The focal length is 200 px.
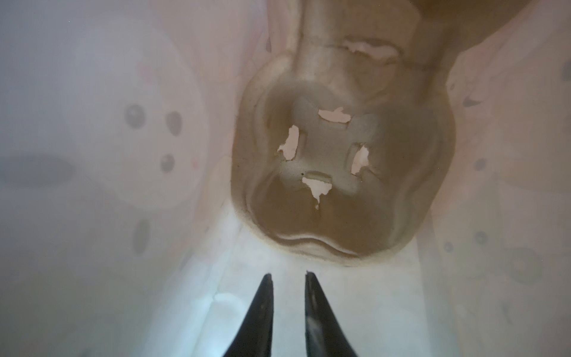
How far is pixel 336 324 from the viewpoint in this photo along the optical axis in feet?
0.21

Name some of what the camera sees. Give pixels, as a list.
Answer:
- brown pulp cup carrier (340, 172)

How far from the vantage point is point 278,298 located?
16.7 cm

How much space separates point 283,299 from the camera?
0.548 feet

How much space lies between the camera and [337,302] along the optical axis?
0.542ft

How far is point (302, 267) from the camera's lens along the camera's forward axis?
180mm

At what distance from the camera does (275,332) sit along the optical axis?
0.517ft
